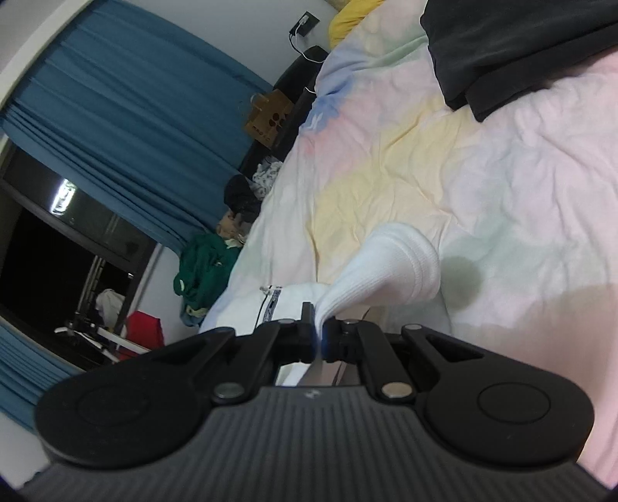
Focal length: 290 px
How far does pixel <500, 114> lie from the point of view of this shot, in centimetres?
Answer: 28.4cm
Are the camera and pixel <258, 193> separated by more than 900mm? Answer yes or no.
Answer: yes
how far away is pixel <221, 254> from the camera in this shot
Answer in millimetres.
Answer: 1441mm
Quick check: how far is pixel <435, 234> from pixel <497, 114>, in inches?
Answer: 7.1in
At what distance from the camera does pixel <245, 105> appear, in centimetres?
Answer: 178.3cm
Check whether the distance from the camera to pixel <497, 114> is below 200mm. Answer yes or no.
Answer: no
